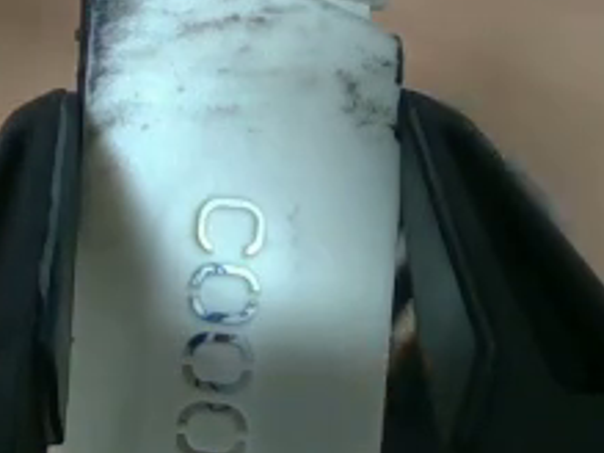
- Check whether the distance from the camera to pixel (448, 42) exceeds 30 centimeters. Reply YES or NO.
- YES
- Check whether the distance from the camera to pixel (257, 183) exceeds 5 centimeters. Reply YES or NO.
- YES
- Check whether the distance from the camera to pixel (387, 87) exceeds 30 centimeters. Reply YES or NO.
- NO
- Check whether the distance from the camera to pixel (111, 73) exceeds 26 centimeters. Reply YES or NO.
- NO
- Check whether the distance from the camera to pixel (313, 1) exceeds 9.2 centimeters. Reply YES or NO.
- YES
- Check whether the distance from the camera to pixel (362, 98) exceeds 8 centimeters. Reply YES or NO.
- YES
